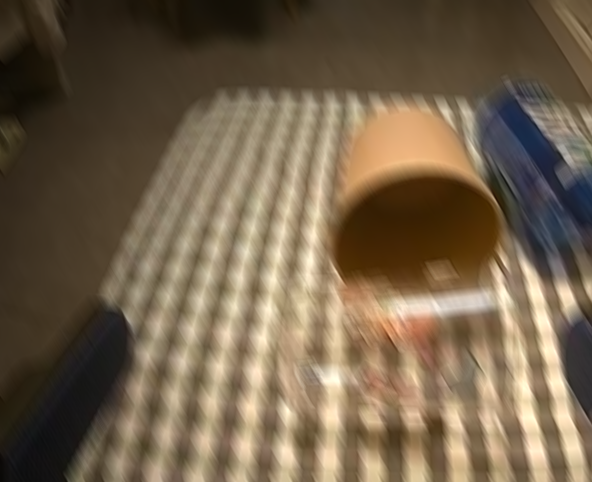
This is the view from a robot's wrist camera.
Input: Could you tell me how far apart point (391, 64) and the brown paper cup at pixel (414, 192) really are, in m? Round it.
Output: 1.4m
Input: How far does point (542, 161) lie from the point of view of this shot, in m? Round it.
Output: 0.3m
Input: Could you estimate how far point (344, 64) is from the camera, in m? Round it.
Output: 1.6m
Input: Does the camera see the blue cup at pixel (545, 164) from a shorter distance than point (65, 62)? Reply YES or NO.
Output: YES
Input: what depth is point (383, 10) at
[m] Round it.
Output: 1.9m
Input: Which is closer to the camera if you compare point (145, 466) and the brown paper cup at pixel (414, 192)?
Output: point (145, 466)
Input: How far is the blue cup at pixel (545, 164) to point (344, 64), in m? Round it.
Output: 1.4m
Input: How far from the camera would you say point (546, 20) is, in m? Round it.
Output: 1.8m
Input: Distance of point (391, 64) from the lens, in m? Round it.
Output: 1.6m
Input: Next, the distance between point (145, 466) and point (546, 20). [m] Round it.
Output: 2.1m
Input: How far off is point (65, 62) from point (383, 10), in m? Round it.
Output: 1.2m
